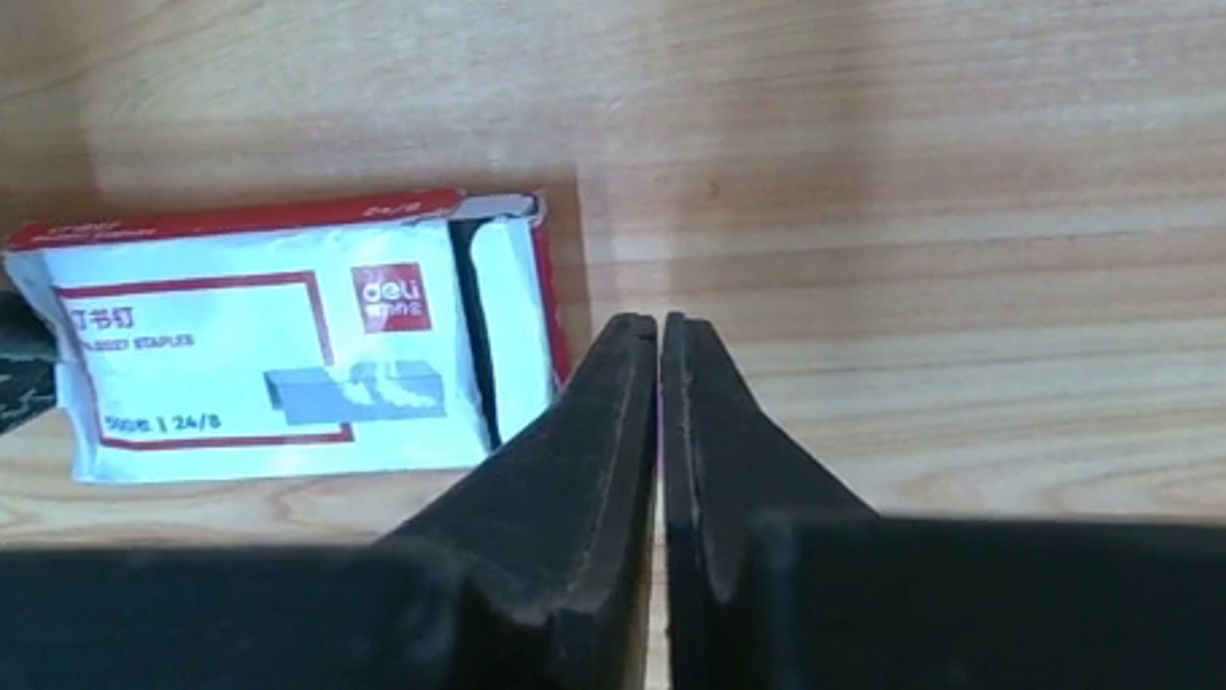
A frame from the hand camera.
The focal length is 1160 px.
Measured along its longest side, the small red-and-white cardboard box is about seven centimetres.
